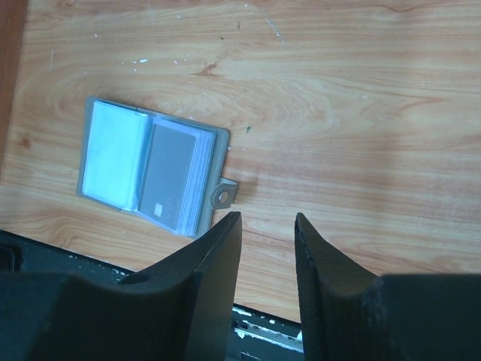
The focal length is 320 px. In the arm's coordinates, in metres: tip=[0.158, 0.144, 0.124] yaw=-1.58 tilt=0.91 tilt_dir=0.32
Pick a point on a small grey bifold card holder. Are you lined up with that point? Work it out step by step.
Small grey bifold card holder: pixel (153, 153)
Spot straight below the gripper: (324, 200)
Offset right in the picture ≈ -0.155 m
Offset up in the picture ≈ 0.039 m
Picture right, in the arm's axes = (cos(yaw), sin(yaw)) = (cos(-1.58), sin(-1.58)) = (-0.009, -1.000)
Picture up, in the arm's axes = (-sin(yaw), cos(yaw)) = (1.000, -0.009)
Move = offset right * picture right + offset up * picture up = -0.155 * (-0.009, -1.000) + 0.039 * (1.000, -0.009) = (0.040, 0.155) m
New position = tip + move = (0.158, 0.144) + (0.040, 0.155) = (0.198, 0.299) m
Length of the move = sqrt(0.040^2 + 0.155^2) = 0.160 m
Lined up (within 0.02 m)? 0.160 >= 0.02, so no
